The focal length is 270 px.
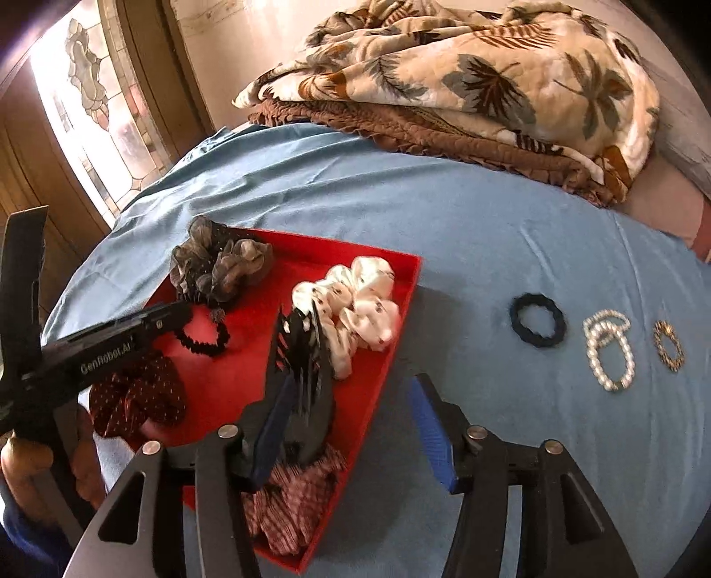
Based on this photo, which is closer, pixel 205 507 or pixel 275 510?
pixel 205 507

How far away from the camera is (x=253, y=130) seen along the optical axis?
0.512 metres

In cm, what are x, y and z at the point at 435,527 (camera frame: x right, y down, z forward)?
(5.3, 13.9, 12.4)

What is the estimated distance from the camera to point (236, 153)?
47.5 cm

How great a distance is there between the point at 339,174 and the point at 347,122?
16.0 cm

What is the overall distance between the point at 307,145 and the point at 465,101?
28.6cm

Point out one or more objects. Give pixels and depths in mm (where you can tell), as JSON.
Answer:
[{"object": "maroon dotted scrunchie", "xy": [137, 395], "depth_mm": 151}, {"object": "dark hair tie", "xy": [538, 320]}, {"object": "grey scrunchie", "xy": [218, 262], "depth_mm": 213}, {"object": "pearl bracelet", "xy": [609, 351]}, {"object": "red tray", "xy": [400, 311]}, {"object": "plaid scrunchie", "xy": [289, 507], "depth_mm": 111}]

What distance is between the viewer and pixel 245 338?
0.220m

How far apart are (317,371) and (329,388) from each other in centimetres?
1.4

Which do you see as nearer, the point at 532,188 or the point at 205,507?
the point at 205,507

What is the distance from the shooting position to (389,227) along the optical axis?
28.8 centimetres

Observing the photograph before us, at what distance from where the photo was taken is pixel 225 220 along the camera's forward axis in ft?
1.086

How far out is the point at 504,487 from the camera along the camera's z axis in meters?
0.050

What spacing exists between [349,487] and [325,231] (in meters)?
0.252

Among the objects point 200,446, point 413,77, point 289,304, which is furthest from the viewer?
point 413,77

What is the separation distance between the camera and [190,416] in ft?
0.595

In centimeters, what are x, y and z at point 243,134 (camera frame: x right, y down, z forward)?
(-25.0, -40.1, 50.8)

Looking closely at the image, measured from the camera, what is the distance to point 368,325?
0.616ft
